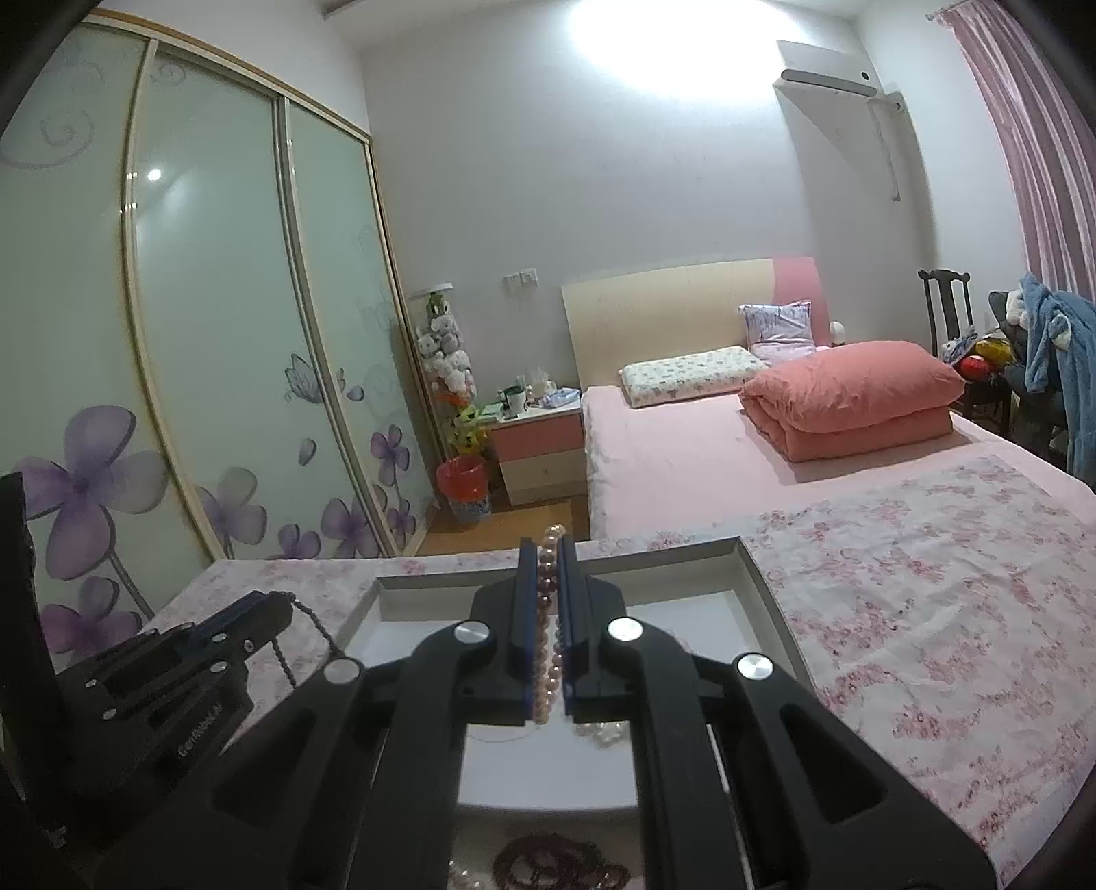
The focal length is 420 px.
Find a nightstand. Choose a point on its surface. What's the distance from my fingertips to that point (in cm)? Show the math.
Where the fingertips would meet: at (549, 563), depth ≈ 12.9 cm
Nightstand: at (538, 446), depth ≈ 206.9 cm
Ahead = object depth - fingertip depth = 206.9 - 12.9 = 194.0 cm
Right of the fingertips ≈ -3.9 cm
Down from the fingertips ≈ -3.8 cm
Total distance = sqrt(ahead^2 + right^2 + down^2) = sqrt(194.0^2 + (-3.9)^2 + (-3.8)^2) = 194.1 cm
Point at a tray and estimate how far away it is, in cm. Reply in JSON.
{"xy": [705, 594], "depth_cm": 30.7}
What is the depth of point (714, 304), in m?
2.020
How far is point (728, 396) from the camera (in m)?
1.712
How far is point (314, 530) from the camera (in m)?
1.304
